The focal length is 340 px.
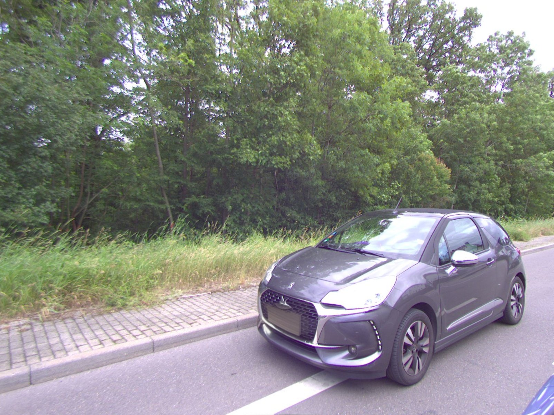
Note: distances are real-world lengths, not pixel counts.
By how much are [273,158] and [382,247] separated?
7.57 meters

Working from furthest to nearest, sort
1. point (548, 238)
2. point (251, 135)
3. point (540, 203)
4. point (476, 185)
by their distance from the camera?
1. point (540, 203)
2. point (476, 185)
3. point (548, 238)
4. point (251, 135)

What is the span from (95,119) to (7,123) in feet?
8.49

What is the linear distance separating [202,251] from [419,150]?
52.0 feet

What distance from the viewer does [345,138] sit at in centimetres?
1602

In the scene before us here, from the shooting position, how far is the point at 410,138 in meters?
18.2

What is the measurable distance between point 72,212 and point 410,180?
15819 mm

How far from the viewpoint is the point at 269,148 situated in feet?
39.6

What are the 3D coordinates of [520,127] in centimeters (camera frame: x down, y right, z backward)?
(-614, 1942, -2672)

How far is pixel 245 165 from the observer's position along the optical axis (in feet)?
40.6

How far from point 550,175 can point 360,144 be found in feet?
66.5

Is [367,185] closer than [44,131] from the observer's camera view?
No

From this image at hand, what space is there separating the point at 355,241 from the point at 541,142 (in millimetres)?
29498

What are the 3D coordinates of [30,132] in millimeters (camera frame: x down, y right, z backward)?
(-1689, -5734, -8198)

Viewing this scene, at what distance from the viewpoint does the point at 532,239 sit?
14.4m

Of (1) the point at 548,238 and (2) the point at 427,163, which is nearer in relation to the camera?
(1) the point at 548,238

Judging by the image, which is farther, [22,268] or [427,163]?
[427,163]

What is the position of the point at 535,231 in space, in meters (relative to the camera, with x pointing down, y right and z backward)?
(1.13, 12.72, -16.49)

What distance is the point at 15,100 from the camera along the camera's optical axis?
7771 mm

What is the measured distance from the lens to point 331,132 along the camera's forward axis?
15681 millimetres

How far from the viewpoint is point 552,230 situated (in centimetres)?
1748

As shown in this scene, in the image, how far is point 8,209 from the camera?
296 inches

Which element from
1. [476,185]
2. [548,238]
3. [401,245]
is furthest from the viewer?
[476,185]
